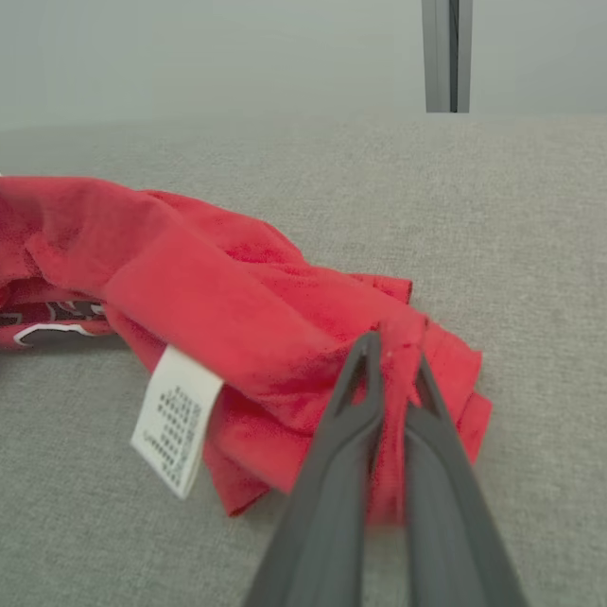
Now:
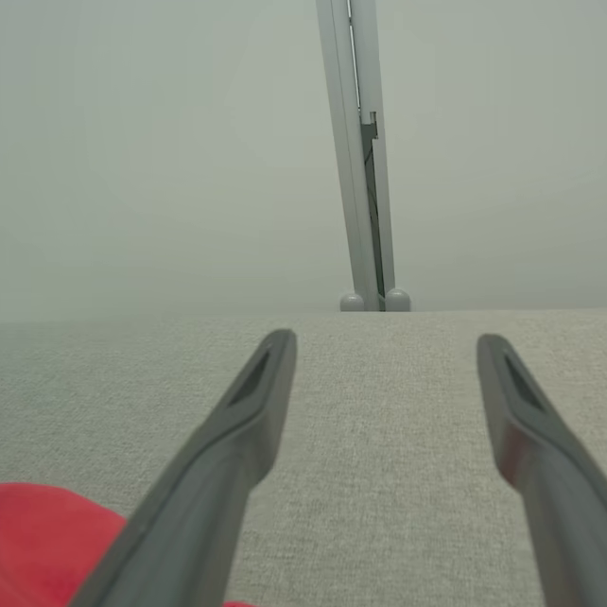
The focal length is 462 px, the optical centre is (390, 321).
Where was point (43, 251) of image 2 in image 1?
[120, 73]
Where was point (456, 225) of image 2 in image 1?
[541, 43]
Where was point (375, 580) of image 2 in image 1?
[468, 274]
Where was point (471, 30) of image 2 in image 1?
out of view
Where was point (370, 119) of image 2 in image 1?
out of view
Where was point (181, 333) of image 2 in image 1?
[269, 122]
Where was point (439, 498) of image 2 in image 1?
[525, 228]
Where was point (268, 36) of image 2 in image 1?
out of view
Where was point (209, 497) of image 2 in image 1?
on the gripper
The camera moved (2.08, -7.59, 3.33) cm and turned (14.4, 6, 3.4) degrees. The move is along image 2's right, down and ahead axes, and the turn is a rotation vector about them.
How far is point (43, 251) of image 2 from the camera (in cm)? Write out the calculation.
Match in image 1: (120, 73)
Lens distortion: too large to triangulate
Estimated depth ≈ 75.6 cm
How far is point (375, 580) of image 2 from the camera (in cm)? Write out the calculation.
Match in image 1: (468, 274)
Lens distortion: small
Without the rotation = (468, 274) rotated by (-14.4, -6, -3.4) degrees = (420, 388)
Shift in y = 388 - 580 = -192 px
Pixels from centre = 388 - 321 = 67 px
Depth = (focal length * move down - pixels from centre * move ahead) / shift = (462 * (-7.59) - 67 * 3.33) / (-192) = (-3506.58 - 223.11) / (-192) = -3729.69 / (-192) = 19.4 cm
